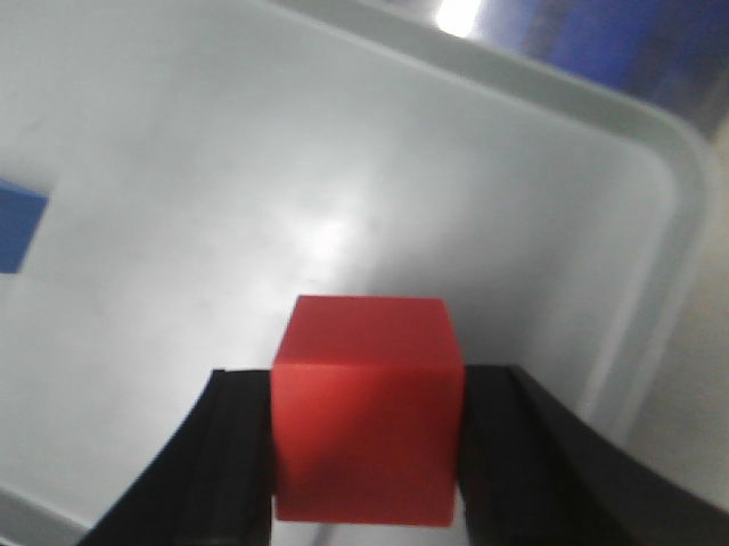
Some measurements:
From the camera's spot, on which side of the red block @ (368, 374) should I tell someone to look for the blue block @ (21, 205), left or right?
Left.
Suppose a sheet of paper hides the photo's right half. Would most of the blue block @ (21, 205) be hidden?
No.
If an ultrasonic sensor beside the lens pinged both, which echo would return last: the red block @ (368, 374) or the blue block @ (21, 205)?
The blue block.
